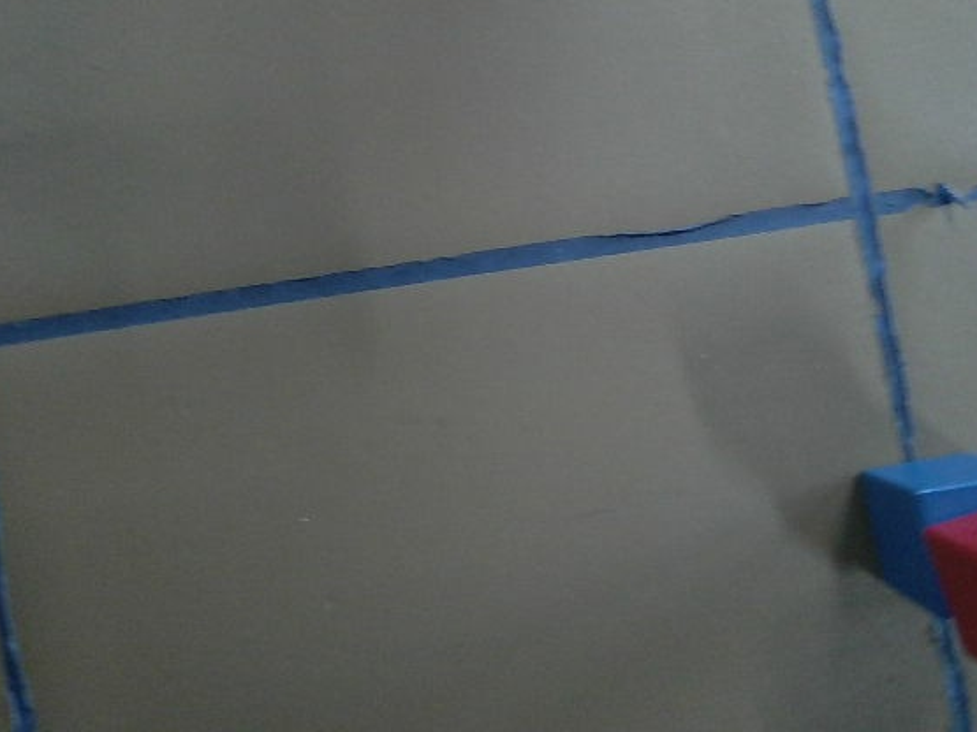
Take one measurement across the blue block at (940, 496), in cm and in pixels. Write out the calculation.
Actual size ≈ 6.3 cm
Edges: (883, 575), (971, 454)
Size in pixels = √((971 − 883)² + (575 − 454)²) = 150 px
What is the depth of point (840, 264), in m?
0.360
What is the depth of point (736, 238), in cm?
35.9
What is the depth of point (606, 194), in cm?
36.0
